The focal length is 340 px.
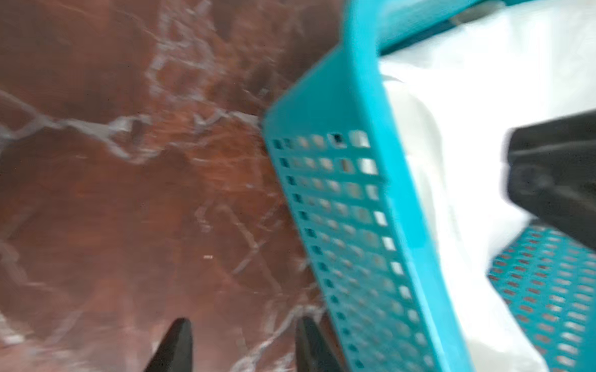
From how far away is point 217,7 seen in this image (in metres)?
0.19

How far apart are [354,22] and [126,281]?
14.1 centimetres

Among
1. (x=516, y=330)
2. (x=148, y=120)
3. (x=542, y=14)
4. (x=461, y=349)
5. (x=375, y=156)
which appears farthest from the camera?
(x=542, y=14)

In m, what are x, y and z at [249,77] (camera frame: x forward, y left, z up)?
(0.204, 0.031, 0.063)

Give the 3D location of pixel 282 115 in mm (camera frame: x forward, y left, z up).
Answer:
(174, 9, 34)

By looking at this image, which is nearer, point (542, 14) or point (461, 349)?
point (461, 349)

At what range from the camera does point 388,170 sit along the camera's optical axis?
0.11m

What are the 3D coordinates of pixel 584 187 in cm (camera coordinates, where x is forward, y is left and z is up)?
(12.4, -8.9, 0.1)

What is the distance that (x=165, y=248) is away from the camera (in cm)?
16.7

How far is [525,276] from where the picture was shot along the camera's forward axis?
0.34 m

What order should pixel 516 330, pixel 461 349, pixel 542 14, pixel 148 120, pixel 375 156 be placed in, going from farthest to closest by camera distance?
pixel 542 14 > pixel 516 330 > pixel 148 120 > pixel 461 349 > pixel 375 156

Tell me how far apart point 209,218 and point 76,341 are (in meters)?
0.08

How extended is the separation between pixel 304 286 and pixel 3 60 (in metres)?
0.20

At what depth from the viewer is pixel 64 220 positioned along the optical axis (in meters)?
0.14

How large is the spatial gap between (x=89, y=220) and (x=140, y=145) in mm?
40

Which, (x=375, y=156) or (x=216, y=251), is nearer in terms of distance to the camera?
(x=375, y=156)

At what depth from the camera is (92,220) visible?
143mm

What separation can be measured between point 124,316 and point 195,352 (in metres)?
0.04

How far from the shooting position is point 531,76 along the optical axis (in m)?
0.31

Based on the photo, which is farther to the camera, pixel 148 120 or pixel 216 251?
pixel 216 251

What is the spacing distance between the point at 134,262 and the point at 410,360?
0.13 m

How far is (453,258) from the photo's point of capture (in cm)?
16.5

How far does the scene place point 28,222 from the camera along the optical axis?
0.13m
